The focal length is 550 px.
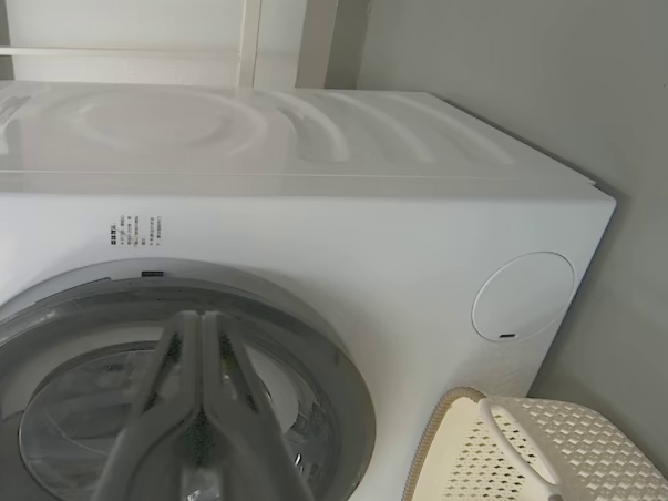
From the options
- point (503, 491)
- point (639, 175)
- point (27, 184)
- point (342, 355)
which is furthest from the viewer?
point (503, 491)

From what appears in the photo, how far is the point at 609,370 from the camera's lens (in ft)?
1.99

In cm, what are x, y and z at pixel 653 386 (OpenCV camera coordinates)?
(27.2, 11.9, 56.2)

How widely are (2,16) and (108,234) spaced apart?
2.829ft

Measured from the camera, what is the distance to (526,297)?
595 mm

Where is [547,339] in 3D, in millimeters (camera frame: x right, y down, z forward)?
(211, 91, 633)

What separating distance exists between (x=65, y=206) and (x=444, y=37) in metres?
0.67

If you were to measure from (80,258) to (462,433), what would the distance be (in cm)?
45.2

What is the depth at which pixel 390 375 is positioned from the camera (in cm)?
60.3

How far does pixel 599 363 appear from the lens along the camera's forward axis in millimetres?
615

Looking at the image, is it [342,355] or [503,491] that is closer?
[342,355]

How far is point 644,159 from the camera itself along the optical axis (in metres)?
0.57

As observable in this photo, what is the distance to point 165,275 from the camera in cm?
44.4

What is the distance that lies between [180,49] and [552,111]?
2.512 ft

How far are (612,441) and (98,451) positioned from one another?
0.49 metres

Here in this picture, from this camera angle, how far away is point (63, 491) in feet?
1.90

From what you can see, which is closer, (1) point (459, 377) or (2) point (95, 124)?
(2) point (95, 124)

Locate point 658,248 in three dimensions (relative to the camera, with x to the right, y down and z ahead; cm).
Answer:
(27.3, -0.2, 55.6)

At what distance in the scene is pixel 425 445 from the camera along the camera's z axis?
658 mm

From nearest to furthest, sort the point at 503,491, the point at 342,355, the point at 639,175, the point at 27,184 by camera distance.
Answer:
the point at 27,184, the point at 342,355, the point at 639,175, the point at 503,491

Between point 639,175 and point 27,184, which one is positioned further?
point 639,175

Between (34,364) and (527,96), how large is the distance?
62.2cm

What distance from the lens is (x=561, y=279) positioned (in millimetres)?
594
